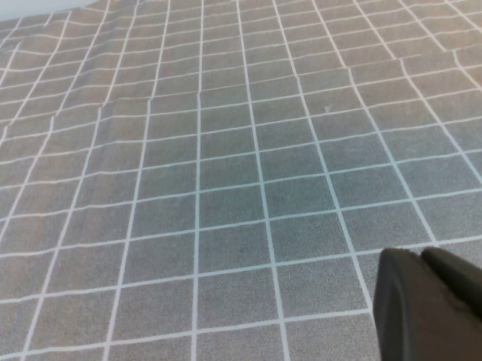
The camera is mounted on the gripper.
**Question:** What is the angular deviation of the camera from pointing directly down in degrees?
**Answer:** 50

